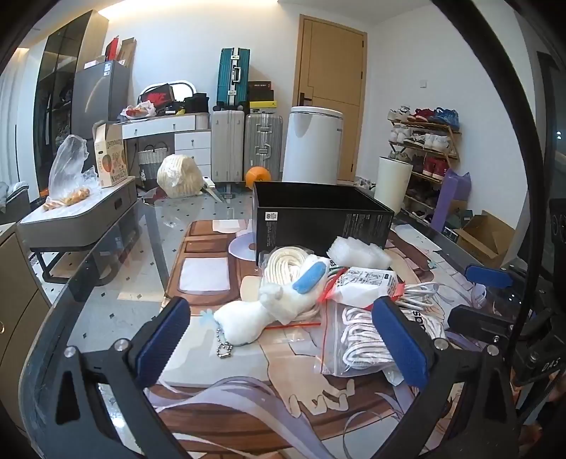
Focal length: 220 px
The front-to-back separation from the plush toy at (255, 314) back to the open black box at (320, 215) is 69 millimeters.
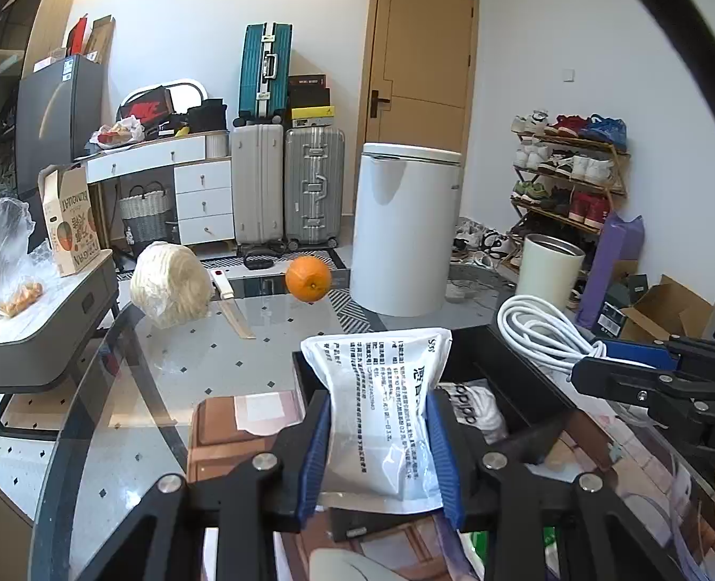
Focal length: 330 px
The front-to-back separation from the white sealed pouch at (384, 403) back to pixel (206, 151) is 1468 millimeters.
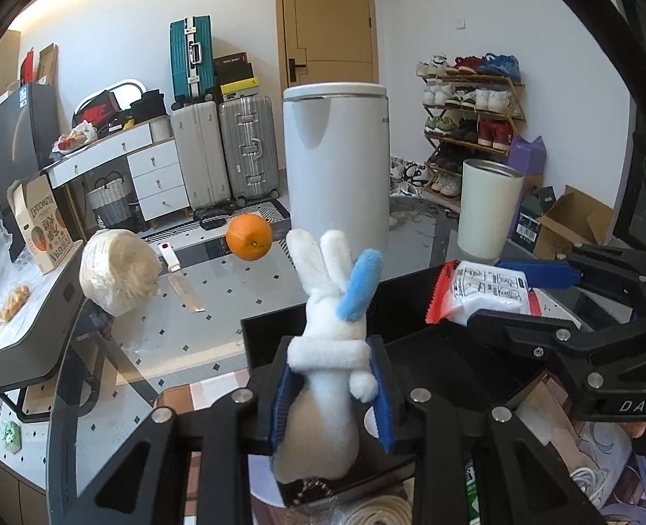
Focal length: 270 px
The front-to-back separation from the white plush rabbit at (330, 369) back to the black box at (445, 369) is 99 millimeters.
